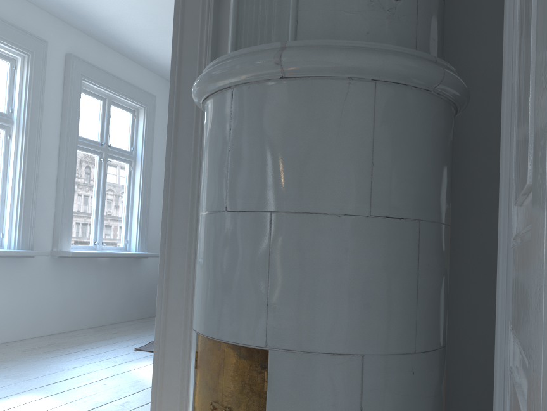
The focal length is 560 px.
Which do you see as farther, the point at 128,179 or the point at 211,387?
the point at 128,179

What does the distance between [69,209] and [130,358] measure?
1651mm

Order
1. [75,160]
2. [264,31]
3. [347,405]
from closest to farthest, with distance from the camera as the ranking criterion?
[347,405] < [264,31] < [75,160]

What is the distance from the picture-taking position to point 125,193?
20.0 feet

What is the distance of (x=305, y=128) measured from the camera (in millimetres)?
1301

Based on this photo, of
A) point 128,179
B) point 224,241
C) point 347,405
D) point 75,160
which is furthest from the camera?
point 128,179

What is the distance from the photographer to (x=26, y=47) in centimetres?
456

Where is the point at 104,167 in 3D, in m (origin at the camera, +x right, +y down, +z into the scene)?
(-1.72, -0.38, 5.67)

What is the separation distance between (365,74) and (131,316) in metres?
5.34

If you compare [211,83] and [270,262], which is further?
[211,83]

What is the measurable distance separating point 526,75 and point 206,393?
108 centimetres

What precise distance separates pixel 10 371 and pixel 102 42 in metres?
3.37

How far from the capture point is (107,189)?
580 cm

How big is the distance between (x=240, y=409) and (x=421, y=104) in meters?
0.84

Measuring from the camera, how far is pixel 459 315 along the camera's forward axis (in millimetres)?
1744

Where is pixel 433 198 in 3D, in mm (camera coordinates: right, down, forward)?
(392, -17, 1384)

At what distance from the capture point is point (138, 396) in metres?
3.11

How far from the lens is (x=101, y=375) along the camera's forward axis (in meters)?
3.53

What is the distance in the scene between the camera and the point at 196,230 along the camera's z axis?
2.02 metres

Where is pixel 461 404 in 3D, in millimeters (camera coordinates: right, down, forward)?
(575, 609, 1718)

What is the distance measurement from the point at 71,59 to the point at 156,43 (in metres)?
0.86

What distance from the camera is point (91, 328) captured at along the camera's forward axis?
5441 millimetres

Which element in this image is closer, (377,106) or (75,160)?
(377,106)
